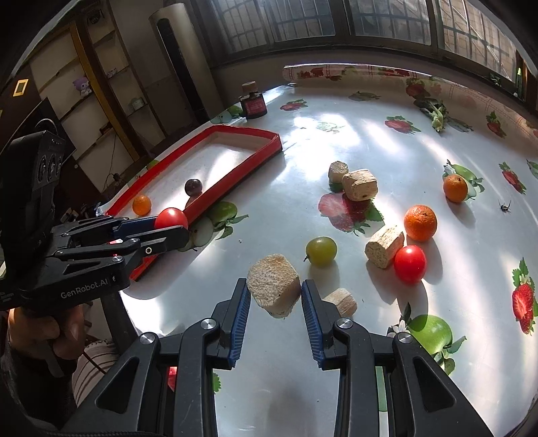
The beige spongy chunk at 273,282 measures 0.027 meters across.
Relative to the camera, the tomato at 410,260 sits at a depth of 0.141 meters.
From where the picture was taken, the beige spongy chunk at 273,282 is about 0.108 meters away.
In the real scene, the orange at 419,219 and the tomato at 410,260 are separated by 0.046 meters, point to point.
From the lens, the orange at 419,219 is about 0.158 meters away.
